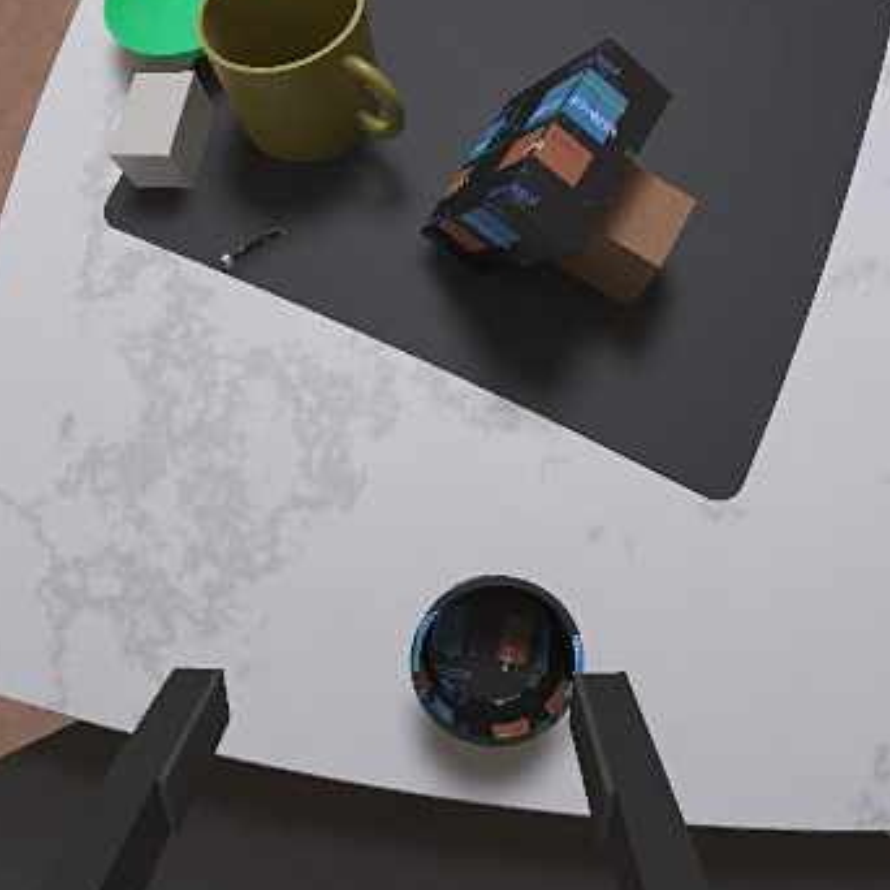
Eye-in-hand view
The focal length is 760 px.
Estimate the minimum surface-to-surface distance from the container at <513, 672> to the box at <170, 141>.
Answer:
around 0.29m
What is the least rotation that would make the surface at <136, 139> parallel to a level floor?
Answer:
around 0°
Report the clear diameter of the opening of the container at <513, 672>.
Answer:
around 0.07m
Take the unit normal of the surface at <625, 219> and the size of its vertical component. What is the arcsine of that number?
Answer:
around 90°
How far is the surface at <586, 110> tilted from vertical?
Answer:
around 64°
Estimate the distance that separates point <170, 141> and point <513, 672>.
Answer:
around 0.36m
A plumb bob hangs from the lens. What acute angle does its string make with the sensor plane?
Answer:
around 83°
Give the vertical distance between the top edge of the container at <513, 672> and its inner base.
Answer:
around 0.07m
